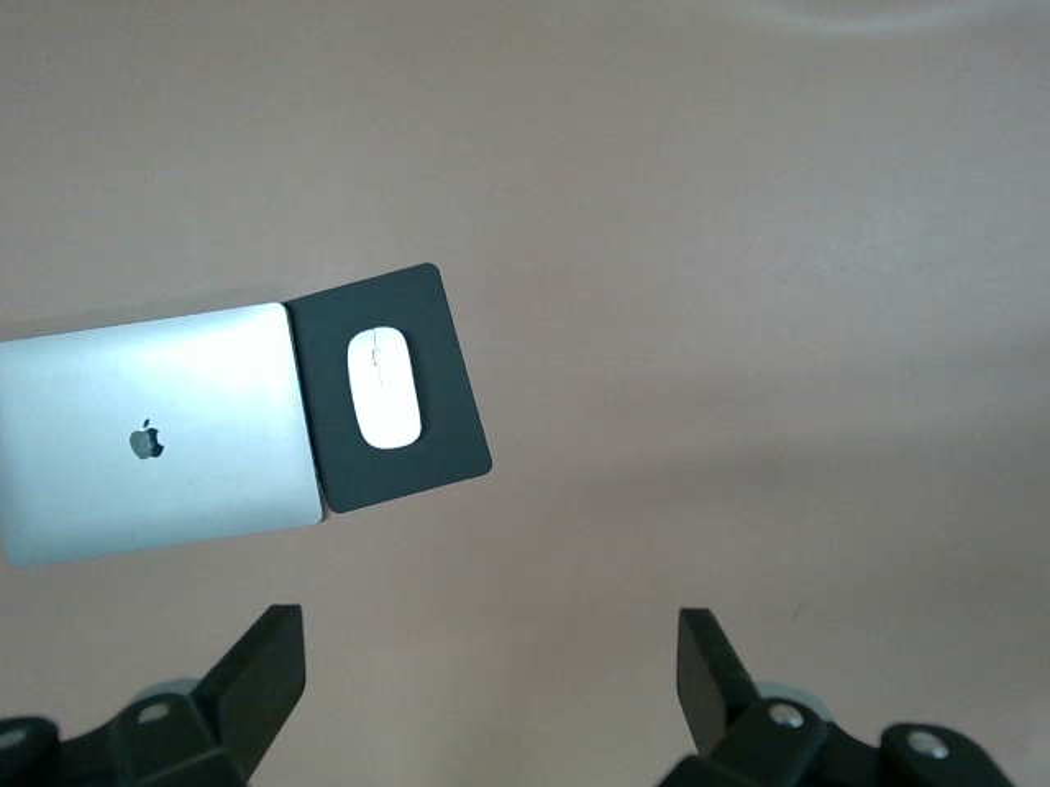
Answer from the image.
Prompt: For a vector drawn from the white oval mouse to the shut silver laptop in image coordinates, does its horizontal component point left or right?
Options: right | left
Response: left

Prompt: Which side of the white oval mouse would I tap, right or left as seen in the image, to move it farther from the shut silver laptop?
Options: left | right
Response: left

